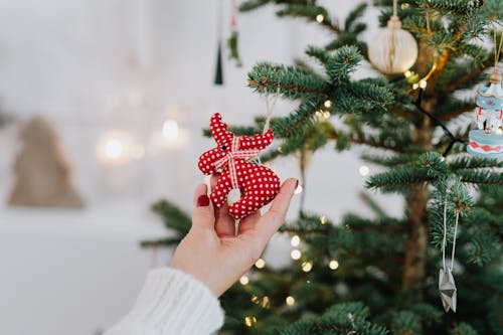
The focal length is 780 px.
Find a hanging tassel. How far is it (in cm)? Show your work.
Pixel: (218, 66)
Edge pixels: (218, 84), (219, 40)
Size in the image = √((219 - 218)² + (84 - 40)²) = 44 px
Actual size ≈ 6.6 cm
Distance = focal length · actual size / size in the image = 780 · 6.6 / 44 = 117.0 cm
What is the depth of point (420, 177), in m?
0.95
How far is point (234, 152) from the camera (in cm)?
95.4
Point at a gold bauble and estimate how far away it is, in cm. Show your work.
Pixel: (392, 48)
Edge pixels: (388, 73), (397, 17)
Size in the image = √((397 - 388)² + (73 - 17)²) = 57 px
Actual size ≈ 7.3 cm
Distance = focal length · actual size / size in the image = 780 · 7.3 / 57 = 99.9 cm
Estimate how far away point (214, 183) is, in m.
0.99
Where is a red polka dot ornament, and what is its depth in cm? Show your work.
Pixel: (238, 170)
Edge pixels: (217, 113), (254, 211)
Size in the image = √((254 - 217)² + (211 - 113)²) = 105 px
Actual size ≈ 12.8 cm
Distance = focal length · actual size / size in the image = 780 · 12.8 / 105 = 95.1 cm
